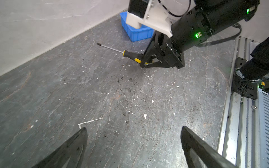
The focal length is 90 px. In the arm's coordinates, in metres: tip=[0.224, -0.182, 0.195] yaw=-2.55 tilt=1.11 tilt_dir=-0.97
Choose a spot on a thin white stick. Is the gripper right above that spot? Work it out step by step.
Thin white stick: pixel (88, 121)
Going straight down, the gripper lands at: (134, 148)
Error right in the image ≈ -0.134 m
Error up in the image ≈ 0.062 m
Image right, in the arm's axes = (cos(yaw), sin(yaw)) = (cos(-2.55), sin(-2.55)) = (-0.830, -0.558)
Image up, in the arm's axes = (-sin(yaw), cos(yaw)) = (0.558, -0.830)
Move = error right · image right + error up · image up = -0.134 · (-0.830, -0.558) + 0.062 · (0.558, -0.830) = (0.146, 0.023) m
Target = tip + move = (0.224, -0.182) + (0.146, 0.023) = (0.370, -0.159) m
Distance to move = √(0.146² + 0.023²) = 0.148 m
Lined up (within 0.02 m)? 0.148 ≥ 0.02, so no
